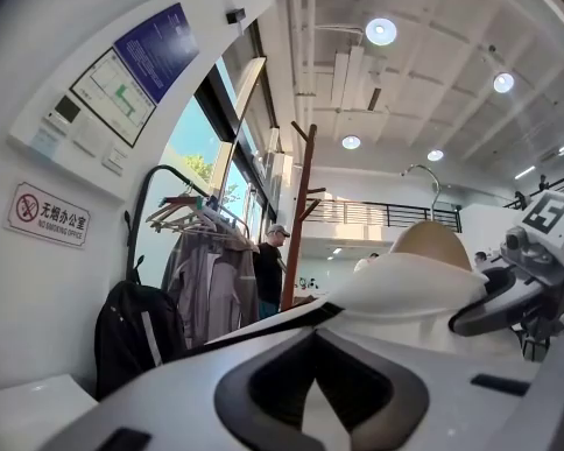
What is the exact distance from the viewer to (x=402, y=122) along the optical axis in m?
3.824

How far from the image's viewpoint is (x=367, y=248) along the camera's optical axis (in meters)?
5.033

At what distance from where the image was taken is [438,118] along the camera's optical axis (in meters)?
3.260

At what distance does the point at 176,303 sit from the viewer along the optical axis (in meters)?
0.951

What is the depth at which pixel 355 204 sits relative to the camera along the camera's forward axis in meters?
5.269

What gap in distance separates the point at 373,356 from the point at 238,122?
222.9 cm

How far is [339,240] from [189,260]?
477.1 centimetres

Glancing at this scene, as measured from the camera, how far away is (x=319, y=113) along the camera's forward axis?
4.131 m

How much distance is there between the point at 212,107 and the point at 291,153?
3.772 meters

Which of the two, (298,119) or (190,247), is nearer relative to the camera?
(190,247)

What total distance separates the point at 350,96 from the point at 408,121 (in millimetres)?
1872

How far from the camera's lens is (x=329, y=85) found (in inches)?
131.21

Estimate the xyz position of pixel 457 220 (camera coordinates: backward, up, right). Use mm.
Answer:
(-4544, 333, 6334)

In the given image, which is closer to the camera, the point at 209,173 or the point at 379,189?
the point at 209,173

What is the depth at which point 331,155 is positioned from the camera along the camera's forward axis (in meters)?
5.358

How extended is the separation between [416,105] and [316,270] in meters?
5.408

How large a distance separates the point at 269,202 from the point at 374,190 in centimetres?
371.5

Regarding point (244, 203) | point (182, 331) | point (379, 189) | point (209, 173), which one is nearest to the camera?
point (182, 331)

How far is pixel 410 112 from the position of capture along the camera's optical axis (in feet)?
11.280

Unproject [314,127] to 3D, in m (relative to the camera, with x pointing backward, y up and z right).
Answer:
(-0.660, 0.397, 0.117)

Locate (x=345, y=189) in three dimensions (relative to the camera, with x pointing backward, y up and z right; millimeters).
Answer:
(-5437, 1211, 2028)

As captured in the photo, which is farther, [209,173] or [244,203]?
[244,203]

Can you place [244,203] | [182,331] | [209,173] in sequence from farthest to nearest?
1. [244,203]
2. [209,173]
3. [182,331]
